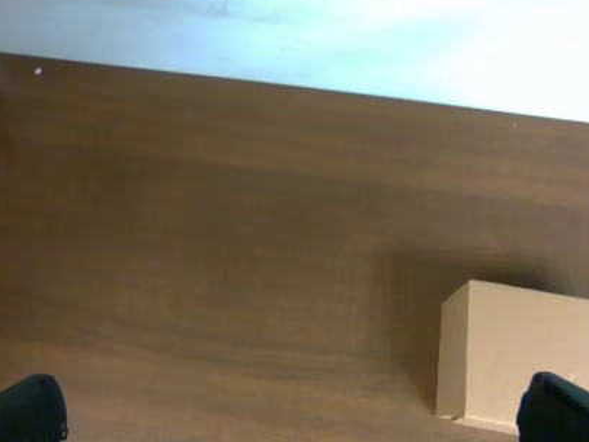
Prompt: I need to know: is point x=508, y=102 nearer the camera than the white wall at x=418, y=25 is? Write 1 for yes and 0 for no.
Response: 0

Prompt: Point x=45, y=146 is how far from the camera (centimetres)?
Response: The depth is 67.7cm.

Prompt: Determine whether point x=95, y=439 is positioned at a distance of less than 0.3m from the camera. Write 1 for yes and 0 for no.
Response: 0

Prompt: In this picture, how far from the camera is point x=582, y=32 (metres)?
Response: Looks like 0.562m.

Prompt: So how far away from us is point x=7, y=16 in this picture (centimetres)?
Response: That's 68.4cm.

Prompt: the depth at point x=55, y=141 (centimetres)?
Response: That's 68.1cm.

